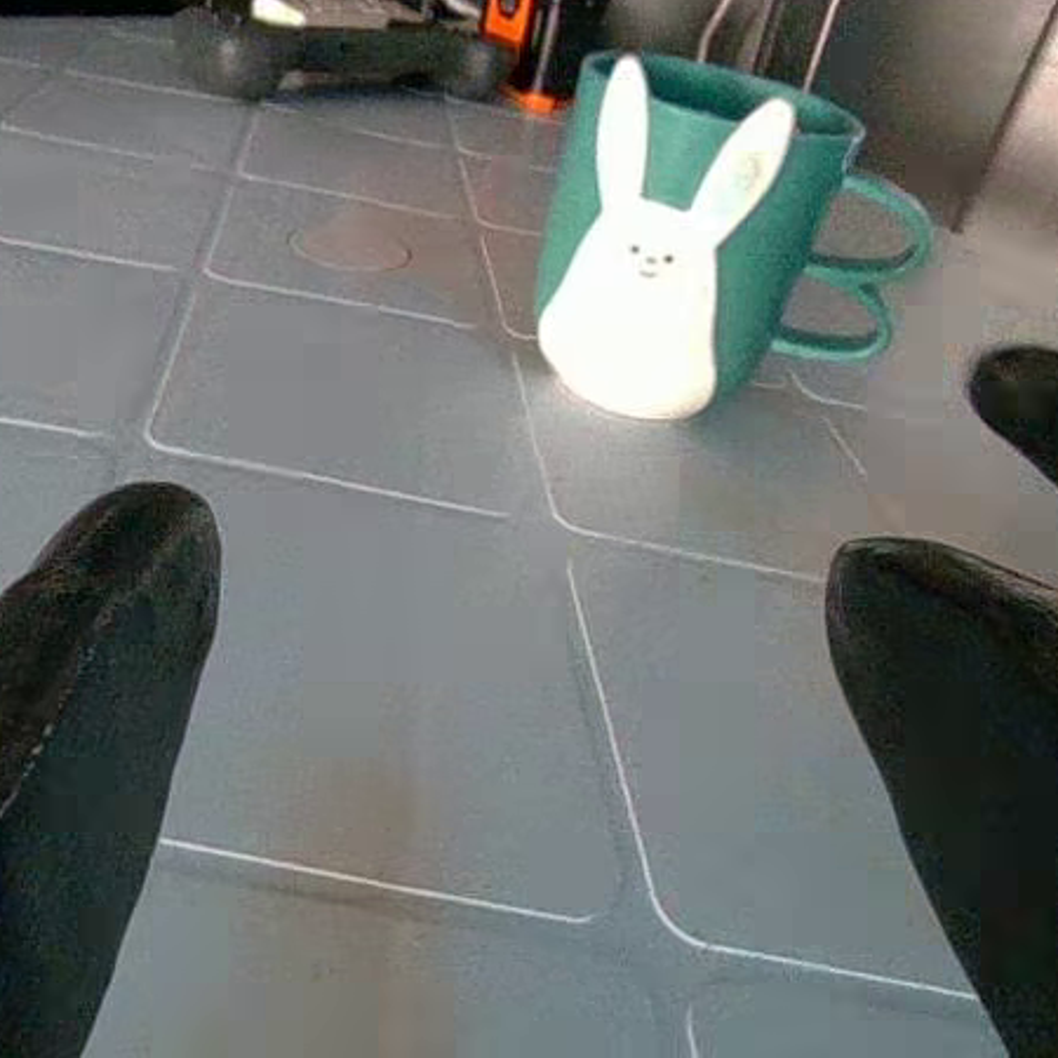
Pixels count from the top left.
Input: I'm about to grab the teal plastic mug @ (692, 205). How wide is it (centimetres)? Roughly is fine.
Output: ~10 cm
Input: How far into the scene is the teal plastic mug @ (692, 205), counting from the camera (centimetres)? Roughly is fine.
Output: ~26 cm
